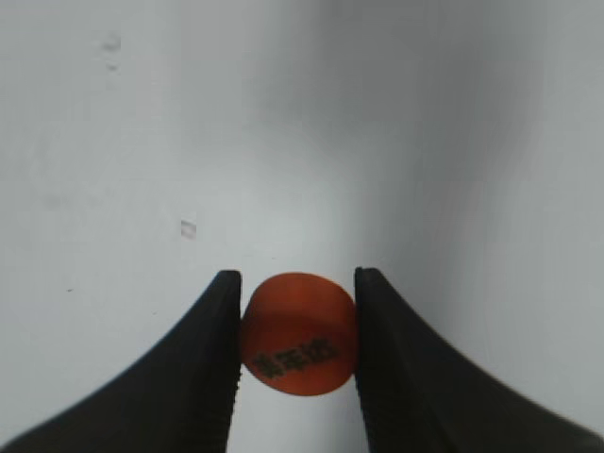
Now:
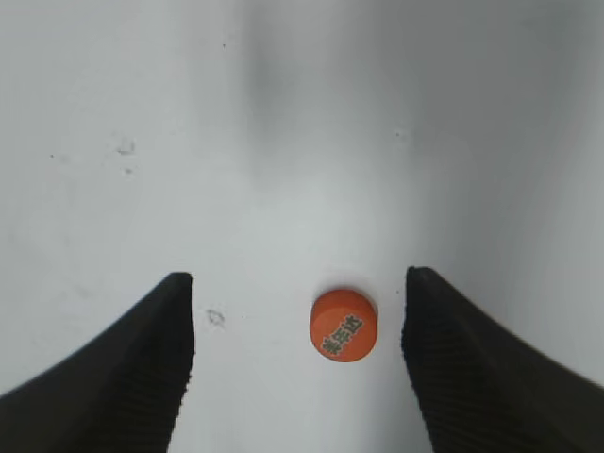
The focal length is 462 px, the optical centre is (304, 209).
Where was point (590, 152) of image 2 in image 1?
[557, 55]
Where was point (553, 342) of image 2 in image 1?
[520, 251]
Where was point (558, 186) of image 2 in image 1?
[528, 89]
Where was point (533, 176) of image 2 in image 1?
[506, 78]
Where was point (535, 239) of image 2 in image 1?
[506, 143]
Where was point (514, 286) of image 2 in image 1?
[485, 193]
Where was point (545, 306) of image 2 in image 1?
[513, 213]
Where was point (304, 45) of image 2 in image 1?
out of view
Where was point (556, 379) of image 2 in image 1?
on the gripper
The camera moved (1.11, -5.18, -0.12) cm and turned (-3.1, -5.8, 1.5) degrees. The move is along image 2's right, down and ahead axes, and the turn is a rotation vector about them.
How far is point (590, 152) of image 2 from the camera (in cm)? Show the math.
Match in image 1: (557, 55)
Lens distortion: small
With the camera's turn undone = (557, 55) rotated by (3.1, 5.8, -1.5) degrees = (623, 8)
Parallax in y = 8 - 152 = -144 px
Pixels from centre = 8 - 209 = -201 px
Depth = (focal length * move down - pixels from centre * move ahead) / parallax = (462 * (-5.18) - (-201) * (-0.12)) / (-144) = (-2393.16 - 24.12) / (-144) = -2417.28 / (-144) = 16.8 cm
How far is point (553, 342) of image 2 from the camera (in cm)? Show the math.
Match in image 1: (520, 251)
Lens distortion: small
With the camera's turn undone = (520, 251) rotated by (3.1, 5.8, -1.5) degrees = (580, 221)
Parallax in y = 221 - 342 = -121 px
Pixels from centre = 221 - 209 = 12 px
Depth = (focal length * move down - pixels from centre * move ahead) / parallax = (462 * (-5.18) - 12 * (-0.12)) / (-121) = (-2393.16 - (-1.44)) / (-121) = -2391.72 / (-121) = 19.8 cm
